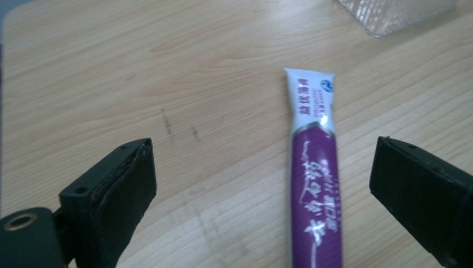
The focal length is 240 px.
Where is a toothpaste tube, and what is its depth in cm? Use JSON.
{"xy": [316, 214], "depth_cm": 15.0}
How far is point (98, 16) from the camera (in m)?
0.302
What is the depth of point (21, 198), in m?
0.200
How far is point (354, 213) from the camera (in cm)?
16.9
